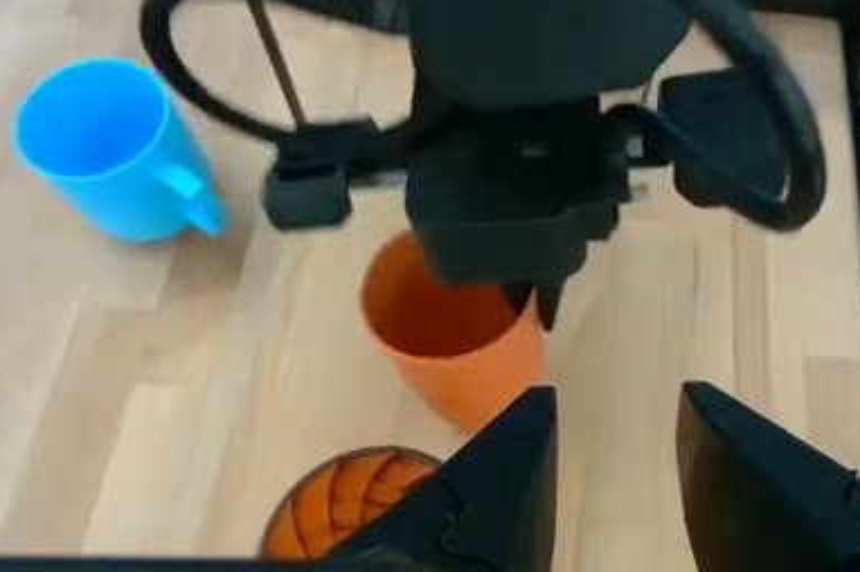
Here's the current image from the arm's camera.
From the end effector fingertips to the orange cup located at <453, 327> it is 265 millimeters.
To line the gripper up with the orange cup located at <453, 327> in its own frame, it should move 53 millimeters left and 84 millimeters down.
